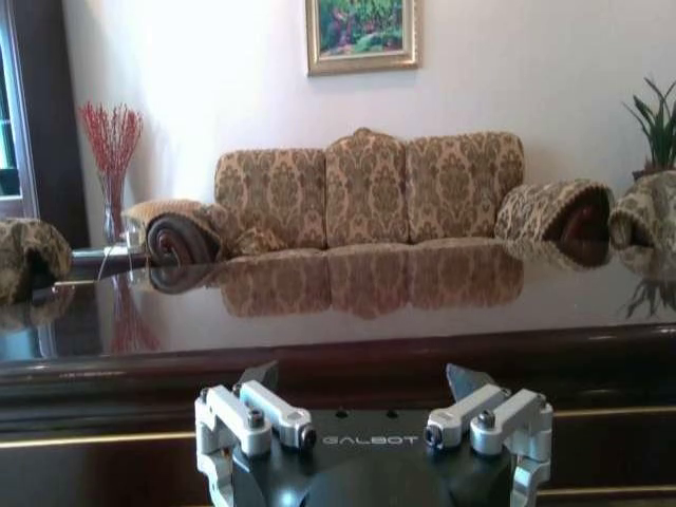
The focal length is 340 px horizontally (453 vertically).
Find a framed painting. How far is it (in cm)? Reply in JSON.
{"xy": [355, 36], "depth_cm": 249.8}
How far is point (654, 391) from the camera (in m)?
0.488
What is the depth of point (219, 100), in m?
2.589
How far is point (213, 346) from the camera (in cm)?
50.0
